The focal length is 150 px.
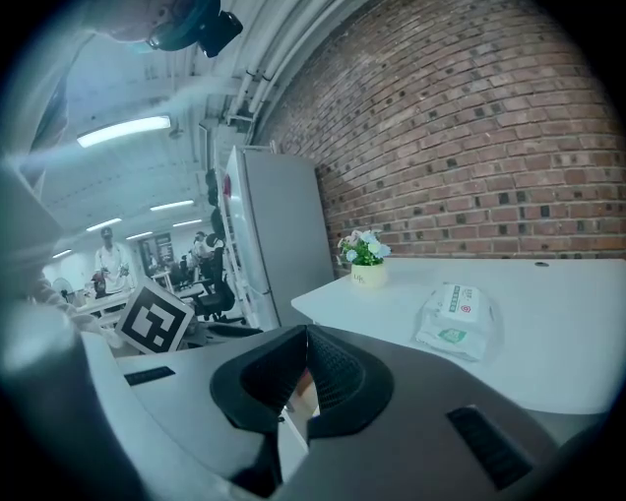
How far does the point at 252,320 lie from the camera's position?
1244mm

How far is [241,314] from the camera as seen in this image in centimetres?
183.0

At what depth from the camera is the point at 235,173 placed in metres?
0.71

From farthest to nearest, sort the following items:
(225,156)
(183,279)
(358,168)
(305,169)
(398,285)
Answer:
(183,279) > (225,156) > (305,169) > (358,168) > (398,285)

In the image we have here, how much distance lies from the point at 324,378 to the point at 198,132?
114.26 inches

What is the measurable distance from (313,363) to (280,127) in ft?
6.04

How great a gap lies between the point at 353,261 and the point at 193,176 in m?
3.81

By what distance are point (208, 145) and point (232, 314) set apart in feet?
7.99

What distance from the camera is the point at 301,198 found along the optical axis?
916mm

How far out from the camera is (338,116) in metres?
0.77

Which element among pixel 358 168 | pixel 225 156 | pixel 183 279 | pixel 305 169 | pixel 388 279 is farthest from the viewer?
pixel 183 279

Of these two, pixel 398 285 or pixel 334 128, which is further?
pixel 334 128

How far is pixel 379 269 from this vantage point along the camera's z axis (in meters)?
0.44

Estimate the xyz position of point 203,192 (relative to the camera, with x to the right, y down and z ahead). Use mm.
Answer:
(-2915, -1550, 3273)

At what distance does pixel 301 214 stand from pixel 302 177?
251mm

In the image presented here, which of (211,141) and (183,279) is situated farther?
(183,279)

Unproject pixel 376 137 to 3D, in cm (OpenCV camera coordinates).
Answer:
(33.9, -60.2, 64.5)

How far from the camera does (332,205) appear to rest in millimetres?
1024

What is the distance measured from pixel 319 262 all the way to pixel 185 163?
10.431 ft

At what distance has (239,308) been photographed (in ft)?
6.70

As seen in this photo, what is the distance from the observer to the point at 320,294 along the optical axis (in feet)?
1.63

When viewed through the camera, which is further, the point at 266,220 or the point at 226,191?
the point at 226,191

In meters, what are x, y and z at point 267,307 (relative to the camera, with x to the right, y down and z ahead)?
(-0.263, 0.329, 0.804)
